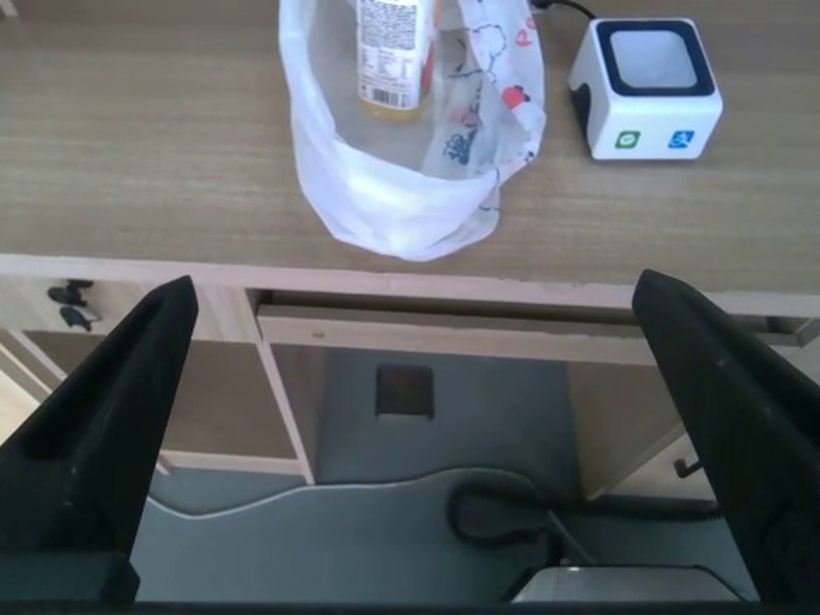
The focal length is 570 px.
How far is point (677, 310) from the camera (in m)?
0.112
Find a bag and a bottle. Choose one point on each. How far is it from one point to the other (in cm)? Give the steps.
Bag: at (400, 180), depth ≈ 34.5 cm
Bottle: at (404, 43), depth ≈ 44.2 cm
Gap across the image ≈ 13.2 cm
Depth gap = 44.2 - 34.5 = 9.7 cm
Distance = sqrt(gap across the image^2 + depth gap^2) = sqrt(13.2^2 + 9.7^2) = 16.4 cm
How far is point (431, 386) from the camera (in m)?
1.141
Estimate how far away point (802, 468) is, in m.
0.079
